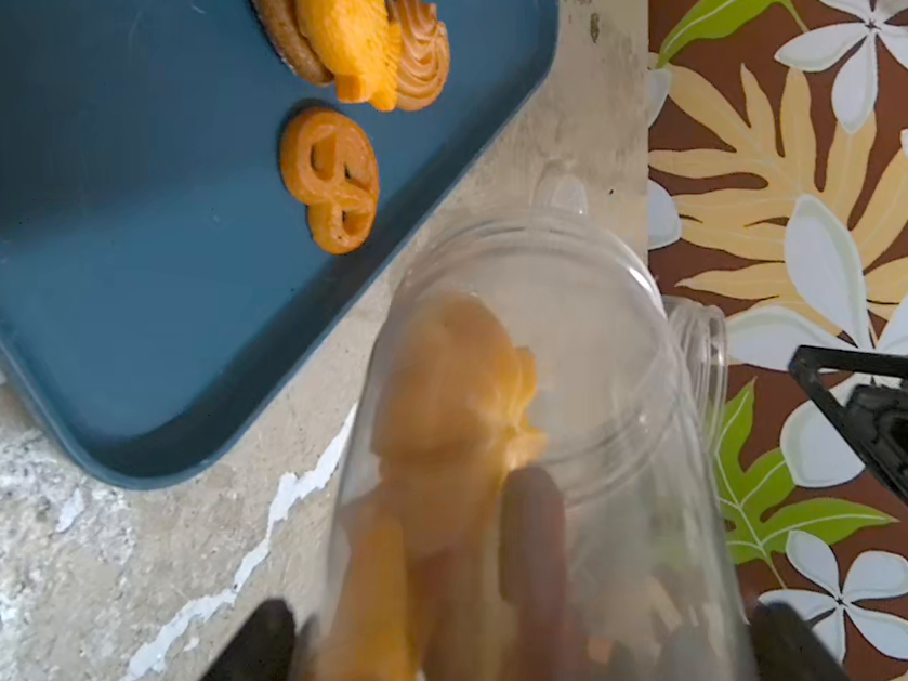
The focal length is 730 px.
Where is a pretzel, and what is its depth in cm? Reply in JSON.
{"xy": [324, 152], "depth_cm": 23.4}
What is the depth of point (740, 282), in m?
0.694
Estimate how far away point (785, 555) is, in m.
0.725
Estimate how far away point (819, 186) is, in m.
0.645
